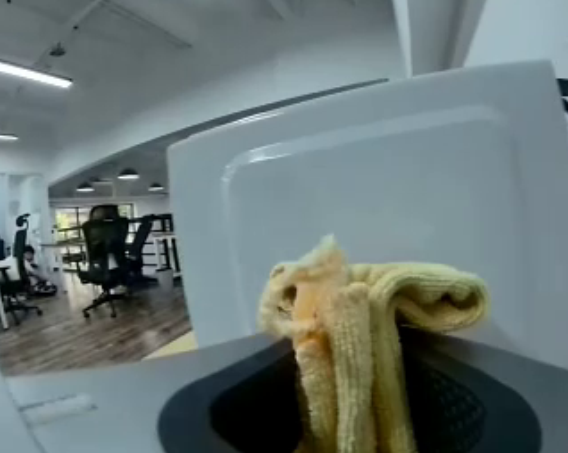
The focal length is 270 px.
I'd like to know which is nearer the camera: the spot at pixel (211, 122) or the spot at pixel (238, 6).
the spot at pixel (238, 6)
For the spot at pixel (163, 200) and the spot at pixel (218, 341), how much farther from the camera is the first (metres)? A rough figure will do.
4.8 m
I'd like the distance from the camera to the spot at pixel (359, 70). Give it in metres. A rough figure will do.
2.5 m
